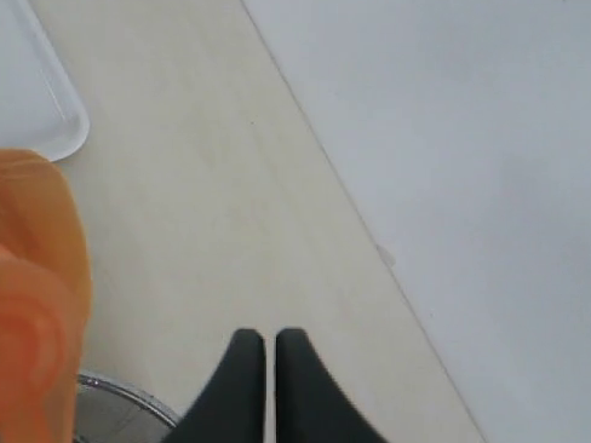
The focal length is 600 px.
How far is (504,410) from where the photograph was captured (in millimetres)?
447

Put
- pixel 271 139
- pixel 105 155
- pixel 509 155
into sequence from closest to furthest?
pixel 509 155, pixel 105 155, pixel 271 139

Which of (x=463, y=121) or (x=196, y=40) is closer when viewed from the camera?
(x=463, y=121)

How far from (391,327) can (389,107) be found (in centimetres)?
17.4

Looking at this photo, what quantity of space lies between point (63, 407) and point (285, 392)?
4.1 centimetres

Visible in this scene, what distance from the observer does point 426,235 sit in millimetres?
460

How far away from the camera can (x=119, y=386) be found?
0.989 ft

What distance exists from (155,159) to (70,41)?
11.6 cm

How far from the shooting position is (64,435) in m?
0.103

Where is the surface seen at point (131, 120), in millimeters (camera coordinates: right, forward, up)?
(-126, 457, 78)

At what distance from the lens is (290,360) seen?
0.101 meters

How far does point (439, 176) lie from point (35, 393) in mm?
369

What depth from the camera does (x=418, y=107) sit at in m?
0.429

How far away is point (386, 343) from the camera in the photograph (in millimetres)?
474

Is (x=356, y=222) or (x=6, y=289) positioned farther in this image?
(x=356, y=222)

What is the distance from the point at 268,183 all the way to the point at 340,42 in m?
0.126

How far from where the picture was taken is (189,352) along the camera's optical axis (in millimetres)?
400

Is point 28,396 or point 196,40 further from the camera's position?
point 196,40

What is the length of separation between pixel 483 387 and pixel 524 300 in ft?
0.299

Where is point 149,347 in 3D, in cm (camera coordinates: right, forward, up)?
(-9.5, 38.9, -8.2)

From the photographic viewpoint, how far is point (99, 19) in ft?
1.588

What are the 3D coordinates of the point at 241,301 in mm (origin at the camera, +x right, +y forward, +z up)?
(-39, 433, -58)

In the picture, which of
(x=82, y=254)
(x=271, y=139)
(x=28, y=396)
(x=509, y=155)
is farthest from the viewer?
(x=271, y=139)
